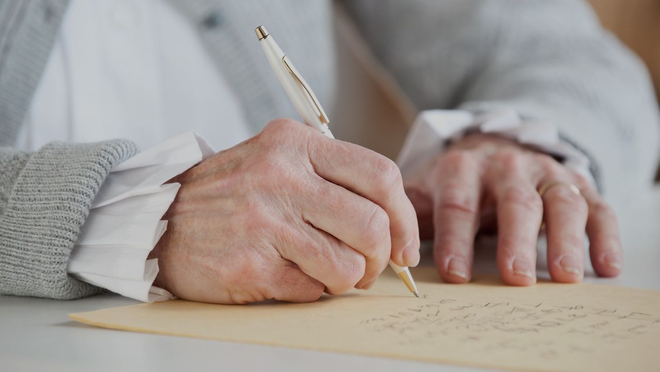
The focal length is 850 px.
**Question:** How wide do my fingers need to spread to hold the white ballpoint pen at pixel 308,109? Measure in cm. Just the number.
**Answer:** 0.9

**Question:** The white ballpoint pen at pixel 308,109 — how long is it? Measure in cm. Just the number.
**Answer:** 13.3

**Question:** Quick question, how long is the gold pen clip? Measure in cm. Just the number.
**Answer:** 3.5

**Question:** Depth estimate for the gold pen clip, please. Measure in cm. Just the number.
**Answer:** 36.3

